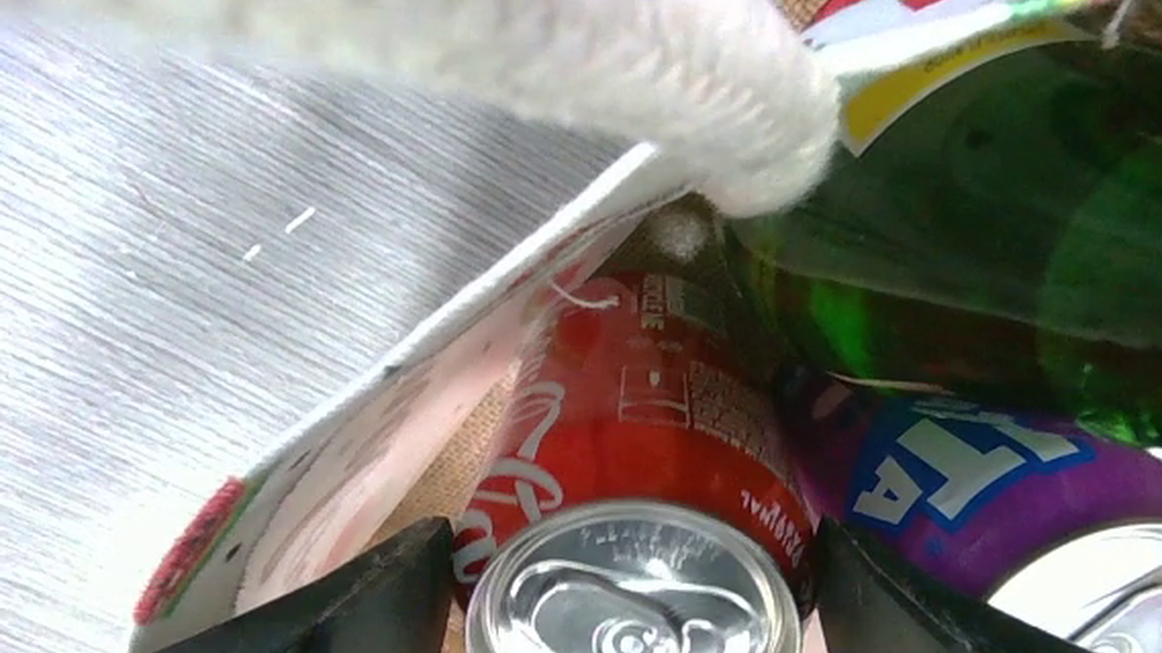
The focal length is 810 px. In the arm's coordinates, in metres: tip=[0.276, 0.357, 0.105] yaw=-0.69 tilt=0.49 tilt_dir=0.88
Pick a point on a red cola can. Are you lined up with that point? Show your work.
Red cola can: at (644, 421)
Spot straight below the gripper: (630, 535)
Error right in the picture ≈ 0.002 m
Error up in the picture ≈ 0.025 m
Picture right, in the arm's axes = (cos(yaw), sin(yaw)) = (cos(-0.69), sin(-0.69)) = (0.771, -0.637)
Picture up, in the arm's axes = (-sin(yaw), cos(yaw)) = (0.637, 0.771)
Move = error right * picture right + error up * picture up = 0.002 * (0.771, -0.637) + 0.025 * (0.637, 0.771) = (0.017, 0.018) m
Target = tip + move = (0.276, 0.357) + (0.017, 0.018) = (0.293, 0.375) m
Length of the move = sqrt(0.017^2 + 0.018^2) = 0.025 m
Lined up (within 0.02 m)? 0.025 >= 0.02, so no
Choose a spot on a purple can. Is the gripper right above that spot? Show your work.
Purple can: at (981, 492)
Spot straight below the gripper: (630, 535)
Error right in the picture ≈ 0.056 m
Error up in the picture ≈ 0.017 m
Picture right, in the arm's axes = (cos(yaw), sin(yaw)) = (cos(-0.69), sin(-0.69)) = (0.771, -0.637)
Picture up, in the arm's axes = (-sin(yaw), cos(yaw)) = (0.637, 0.771)
Move = error right * picture right + error up * picture up = 0.056 * (0.771, -0.637) + 0.017 * (0.637, 0.771) = (0.054, -0.023) m
Target = tip + move = (0.276, 0.357) + (0.054, -0.023) = (0.330, 0.334) m
Length of the move = sqrt(0.054^2 + (-0.023)^2) = 0.059 m
Lined up (within 0.02 m)? 0.059 >= 0.02, so no
